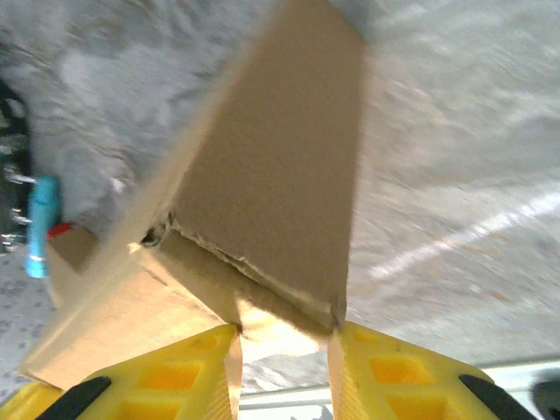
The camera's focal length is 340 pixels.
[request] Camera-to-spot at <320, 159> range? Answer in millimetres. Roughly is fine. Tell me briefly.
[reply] 117 mm, roughly.
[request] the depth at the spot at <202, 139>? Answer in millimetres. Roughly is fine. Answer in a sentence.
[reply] Its depth is about 90 mm.
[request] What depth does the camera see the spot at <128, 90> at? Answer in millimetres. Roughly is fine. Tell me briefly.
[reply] Depth: 303 mm.
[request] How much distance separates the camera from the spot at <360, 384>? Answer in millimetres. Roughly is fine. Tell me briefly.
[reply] Somewhere near 61 mm.
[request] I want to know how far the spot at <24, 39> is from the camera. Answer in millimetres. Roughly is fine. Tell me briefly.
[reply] Somewhere near 358 mm.
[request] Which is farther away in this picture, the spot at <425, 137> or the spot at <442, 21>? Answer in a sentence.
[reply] That would be the spot at <425, 137>.
